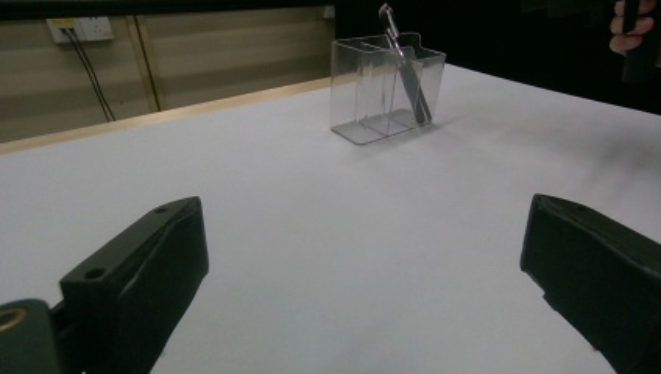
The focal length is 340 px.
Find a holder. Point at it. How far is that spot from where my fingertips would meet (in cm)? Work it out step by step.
Where the fingertips would meet: pixel (359, 209), depth ≈ 11.4 cm
Holder: pixel (384, 77), depth ≈ 34.4 cm
Forward = object depth − fingertip depth = 34.4 − 11.4 = 23.0 cm
Right of the fingertips ≈ 4.5 cm
Down from the fingertips ≈ -12.0 cm
Straight-line distance = √(forward² + right² + down²) = √(23.0² + 4.5² + (-12.0)²) = 26.3 cm
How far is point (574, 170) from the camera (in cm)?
34.5
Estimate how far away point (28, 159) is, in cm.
32.7
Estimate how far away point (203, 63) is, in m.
1.448
